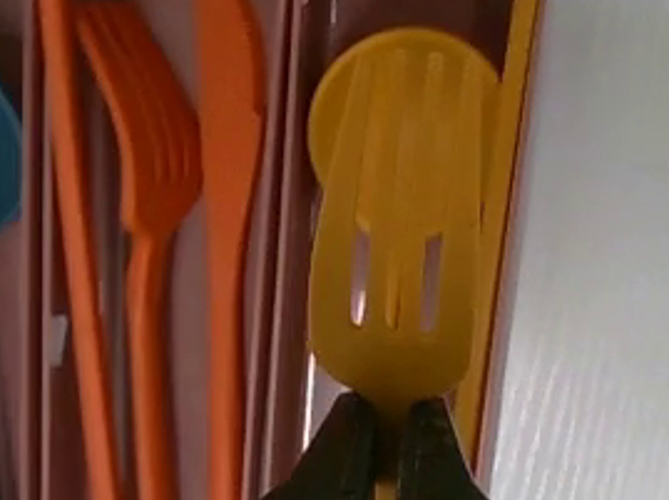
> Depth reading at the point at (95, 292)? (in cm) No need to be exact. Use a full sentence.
The point at (95, 292) has a depth from the camera of 21 cm.
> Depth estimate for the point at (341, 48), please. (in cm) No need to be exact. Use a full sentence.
In this image, the depth of the point at (341, 48) is roughly 20 cm.
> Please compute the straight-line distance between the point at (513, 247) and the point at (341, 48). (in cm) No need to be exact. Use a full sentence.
Between the point at (513, 247) and the point at (341, 48), the distance is 5 cm.
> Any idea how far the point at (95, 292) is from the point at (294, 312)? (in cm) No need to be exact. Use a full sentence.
The vector from the point at (95, 292) to the point at (294, 312) has a length of 4 cm.
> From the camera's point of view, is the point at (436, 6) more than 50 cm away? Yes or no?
no
